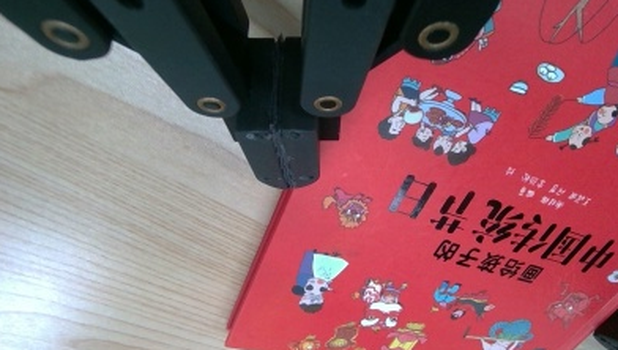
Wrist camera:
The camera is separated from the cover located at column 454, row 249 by 0.121 m.
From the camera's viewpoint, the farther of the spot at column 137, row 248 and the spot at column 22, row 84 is the spot at column 137, row 248.
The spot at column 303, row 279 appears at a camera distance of 0.123 m.
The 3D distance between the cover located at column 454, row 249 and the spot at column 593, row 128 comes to 0.056 m.
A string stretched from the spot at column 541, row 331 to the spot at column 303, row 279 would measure 0.128 m.
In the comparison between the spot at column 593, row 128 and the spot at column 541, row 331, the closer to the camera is the spot at column 593, row 128.
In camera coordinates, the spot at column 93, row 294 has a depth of 0.135 m.
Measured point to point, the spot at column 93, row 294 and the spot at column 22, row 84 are 0.081 m apart.
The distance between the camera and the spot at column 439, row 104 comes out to 0.090 m.
